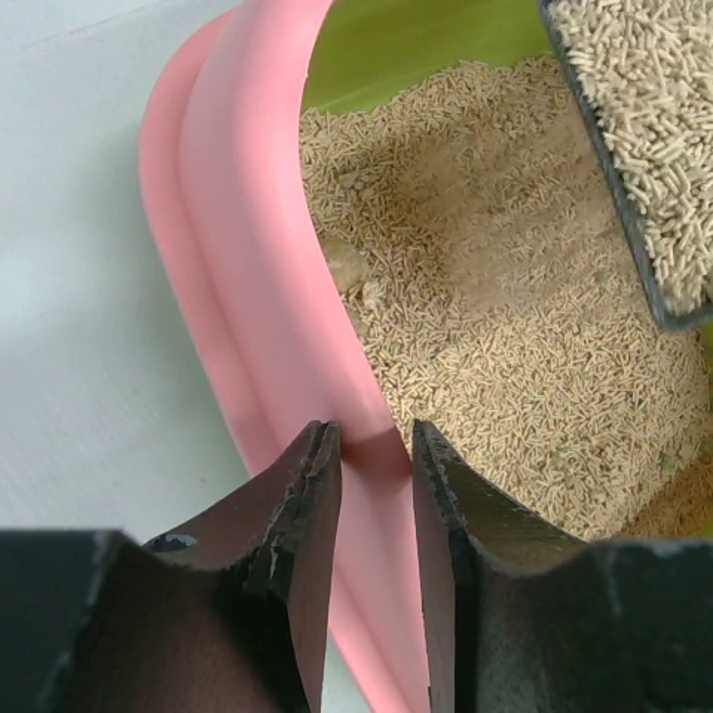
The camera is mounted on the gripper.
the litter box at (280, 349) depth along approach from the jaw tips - 1.6 centimeters
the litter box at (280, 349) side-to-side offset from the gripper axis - 2.5 centimeters left
